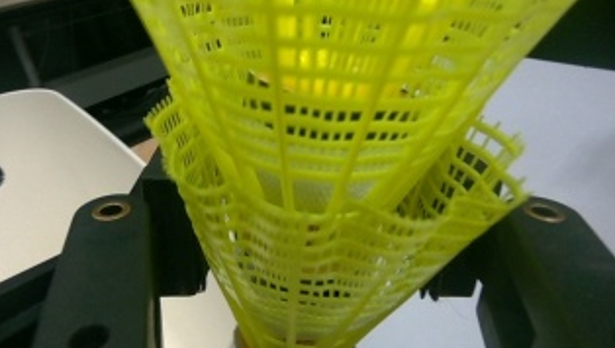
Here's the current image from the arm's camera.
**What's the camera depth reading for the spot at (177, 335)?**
25.3 cm.

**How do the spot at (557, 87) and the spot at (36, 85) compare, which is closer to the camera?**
The spot at (557, 87).

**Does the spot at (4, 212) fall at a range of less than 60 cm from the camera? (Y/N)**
Y.

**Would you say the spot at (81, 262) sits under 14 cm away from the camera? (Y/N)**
Y.

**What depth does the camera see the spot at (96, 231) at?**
7.0 cm.

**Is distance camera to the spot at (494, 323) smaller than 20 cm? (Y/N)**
Y.

